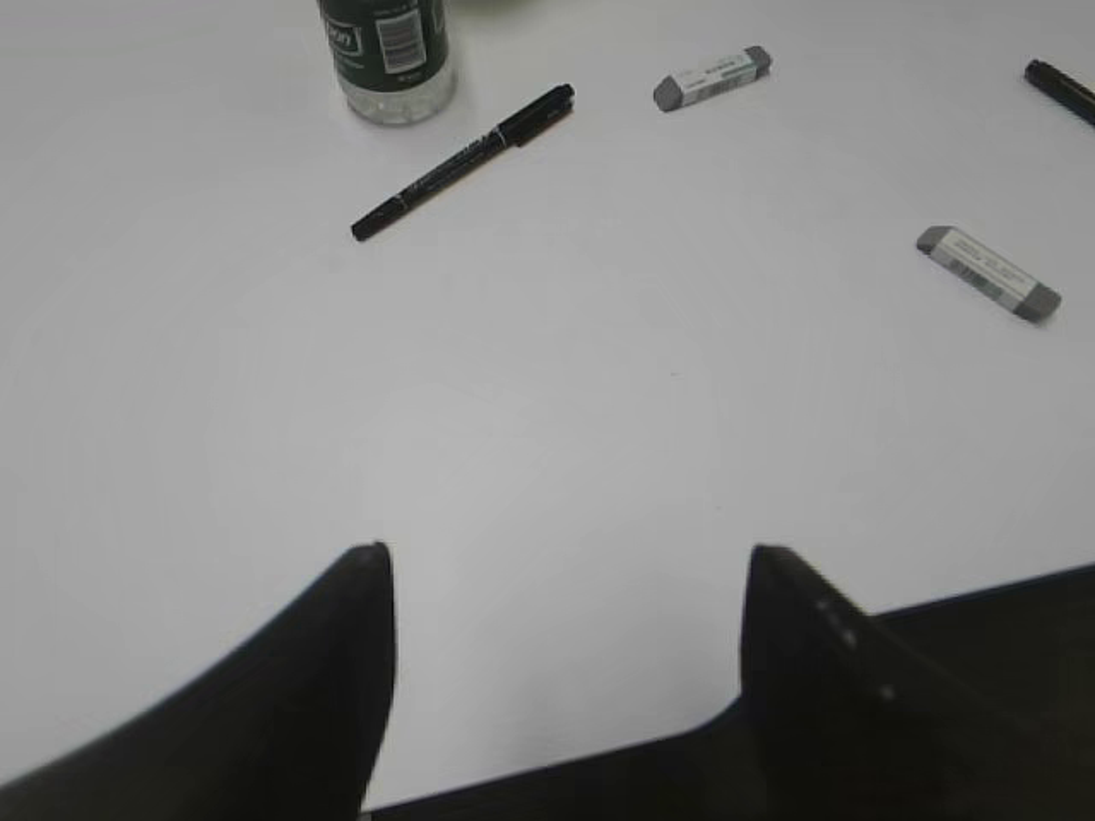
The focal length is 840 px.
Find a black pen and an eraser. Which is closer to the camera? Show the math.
Black pen: pixel (553, 106), depth ≈ 44.2 cm
Eraser: pixel (998, 277), depth ≈ 39.0 cm
Depths: 39.0 < 44.2
Closer: eraser
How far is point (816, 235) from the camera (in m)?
0.413
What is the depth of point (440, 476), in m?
0.355
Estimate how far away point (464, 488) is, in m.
0.352
